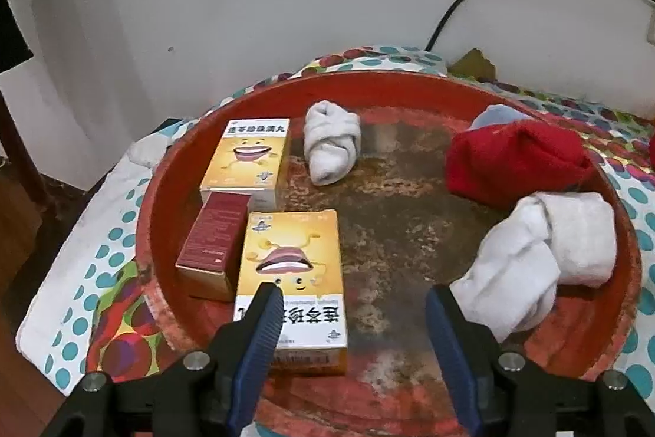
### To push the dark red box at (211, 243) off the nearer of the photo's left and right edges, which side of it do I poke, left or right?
right

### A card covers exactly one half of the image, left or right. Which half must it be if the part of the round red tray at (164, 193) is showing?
right

